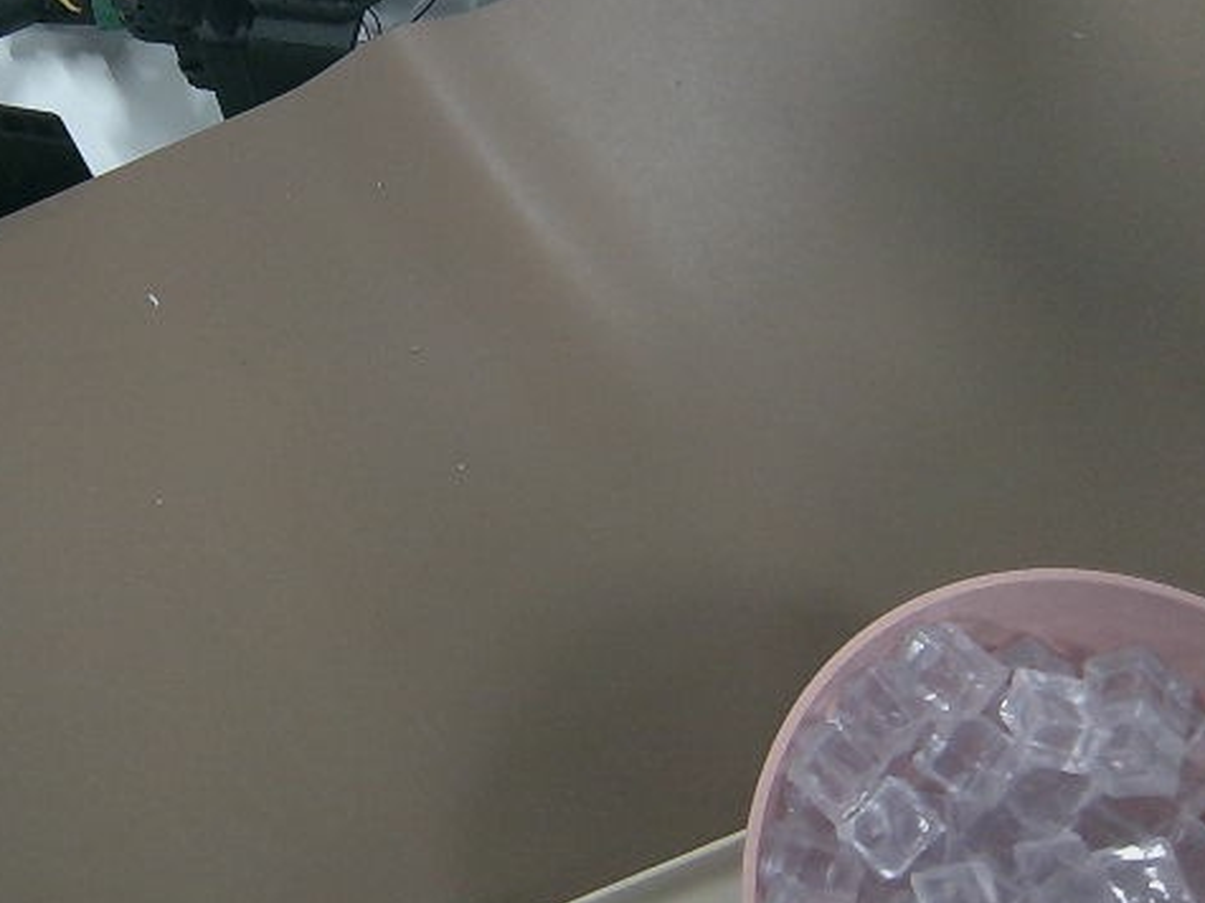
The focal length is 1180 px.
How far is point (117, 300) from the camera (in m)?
0.523
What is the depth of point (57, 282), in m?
0.529
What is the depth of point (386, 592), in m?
0.460
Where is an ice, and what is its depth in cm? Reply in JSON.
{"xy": [894, 823], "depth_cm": 35.3}
